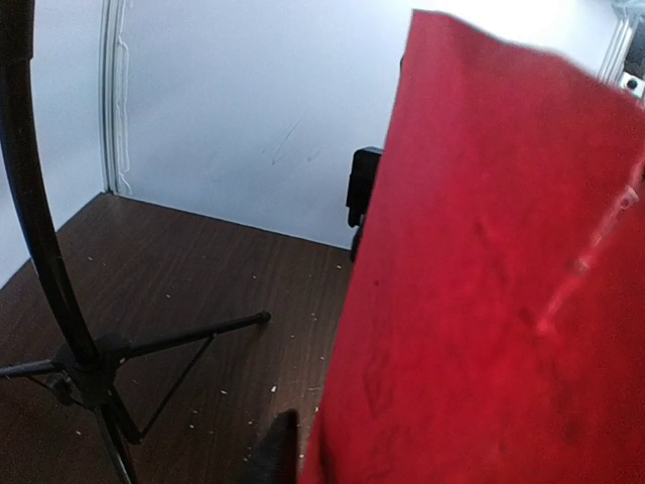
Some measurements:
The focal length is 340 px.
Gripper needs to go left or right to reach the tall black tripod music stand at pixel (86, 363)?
left

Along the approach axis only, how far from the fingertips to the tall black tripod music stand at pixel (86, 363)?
approximately 3.0 in

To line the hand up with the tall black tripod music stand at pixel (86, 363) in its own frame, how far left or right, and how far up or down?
left: 7.1 in, then down: 2.7 in

